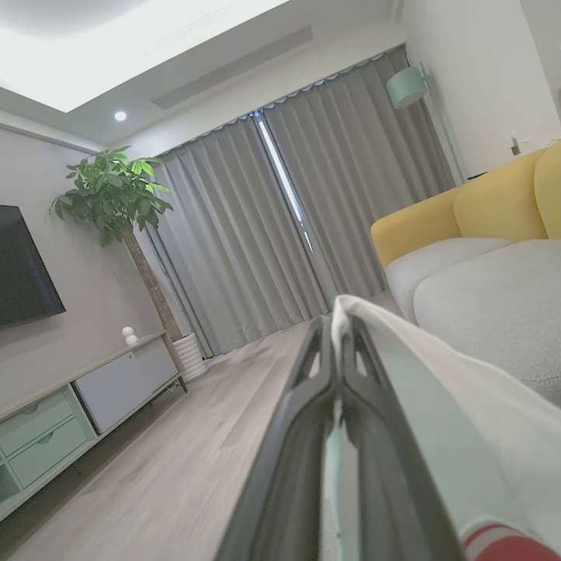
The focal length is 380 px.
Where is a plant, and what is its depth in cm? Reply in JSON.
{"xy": [112, 201], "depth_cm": 280.0}
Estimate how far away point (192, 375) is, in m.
3.066
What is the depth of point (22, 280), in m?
2.109
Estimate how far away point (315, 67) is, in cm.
337.9
